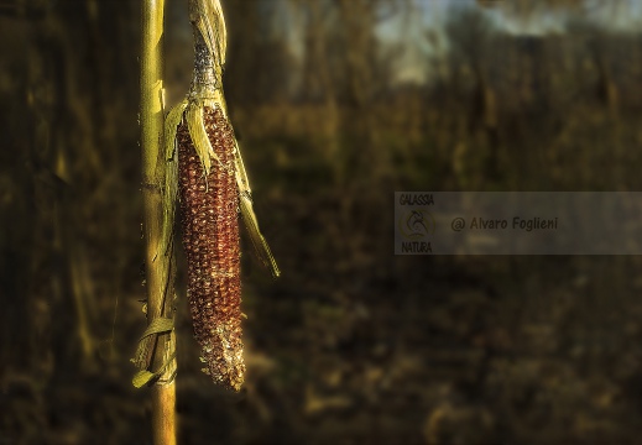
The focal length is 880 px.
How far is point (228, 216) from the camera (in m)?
0.562
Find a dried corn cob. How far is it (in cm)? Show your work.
Location: (212, 249)
Edges: (204, 110), (224, 385)
Size in pixels = sqrt((224 - 204)**2 + (385 - 110)**2) = 276 px
True size ~ 17.5 cm
Distance = focal length * true size / size in pixels = 880 * 17.5 / 276 = 55.8 cm
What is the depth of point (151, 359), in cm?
57.4
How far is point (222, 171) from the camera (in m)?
0.556
